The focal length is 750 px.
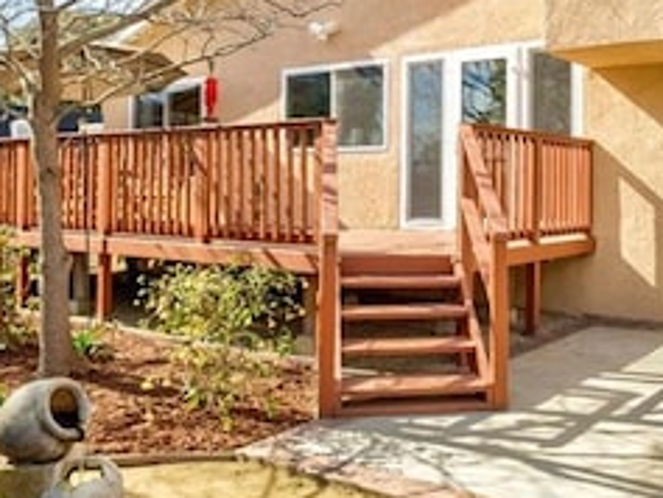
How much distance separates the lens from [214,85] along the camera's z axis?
40.1ft

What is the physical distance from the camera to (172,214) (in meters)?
8.04

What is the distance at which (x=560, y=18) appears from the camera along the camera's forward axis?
279 inches

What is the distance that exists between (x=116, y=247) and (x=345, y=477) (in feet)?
16.0

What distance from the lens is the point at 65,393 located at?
8.95 feet

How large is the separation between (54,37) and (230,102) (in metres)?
6.46

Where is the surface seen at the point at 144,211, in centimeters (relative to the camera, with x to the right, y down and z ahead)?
(-184, -42, 835)

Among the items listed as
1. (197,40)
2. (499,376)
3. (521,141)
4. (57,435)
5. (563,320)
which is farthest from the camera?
(197,40)

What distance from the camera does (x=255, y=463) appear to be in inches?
193

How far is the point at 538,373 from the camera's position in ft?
20.7

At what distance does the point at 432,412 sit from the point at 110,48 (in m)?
4.89

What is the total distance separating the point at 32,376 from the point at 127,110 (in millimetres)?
7592

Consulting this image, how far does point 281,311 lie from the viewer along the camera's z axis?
749 cm

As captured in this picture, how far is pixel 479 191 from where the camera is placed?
6.17 m

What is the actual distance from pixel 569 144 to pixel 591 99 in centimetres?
82

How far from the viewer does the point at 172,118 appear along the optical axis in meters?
13.1

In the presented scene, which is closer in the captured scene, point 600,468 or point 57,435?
point 57,435

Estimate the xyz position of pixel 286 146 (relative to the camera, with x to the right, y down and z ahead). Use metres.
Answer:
(-0.33, -0.91, 6.79)

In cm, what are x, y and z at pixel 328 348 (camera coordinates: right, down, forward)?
(3, 70, 553)

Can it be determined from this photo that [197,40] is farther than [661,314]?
Yes

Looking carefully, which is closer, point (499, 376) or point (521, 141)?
point (499, 376)

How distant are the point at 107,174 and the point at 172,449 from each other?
422 cm

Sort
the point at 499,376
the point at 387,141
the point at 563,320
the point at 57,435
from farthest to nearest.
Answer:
the point at 387,141 > the point at 563,320 > the point at 499,376 > the point at 57,435
